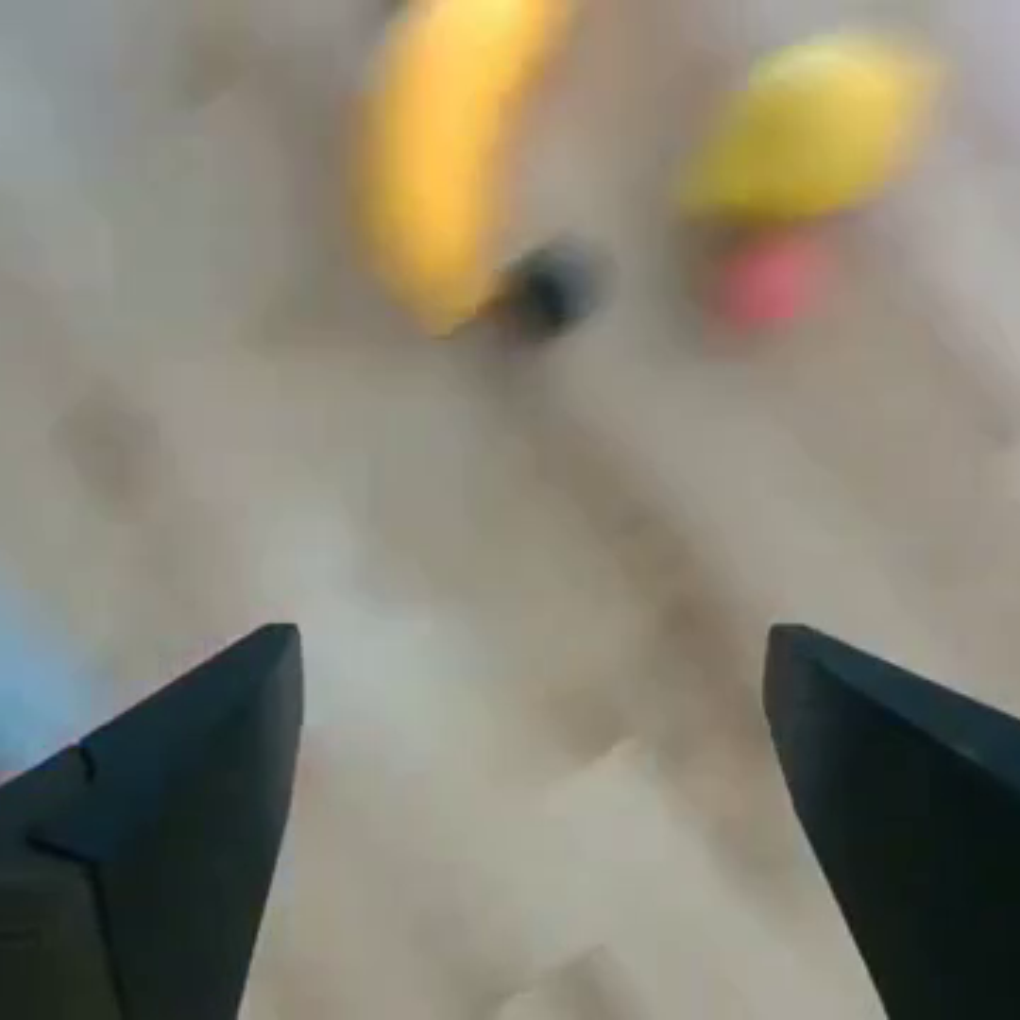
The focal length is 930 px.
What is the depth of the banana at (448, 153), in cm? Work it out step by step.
Physical size ≈ 3.8 cm
Opposite edges: (363, 131), (500, 167)
Size in pixels = sqrt((500 - 363)^2 + (167 - 131)^2) = 142 px
Distance from the camera = focal length * physical size / size in pixels = 930 * 3.8 / 142 = 24.9 cm
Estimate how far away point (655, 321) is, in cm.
26.4
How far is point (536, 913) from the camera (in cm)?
26.9
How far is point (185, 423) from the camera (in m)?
0.270
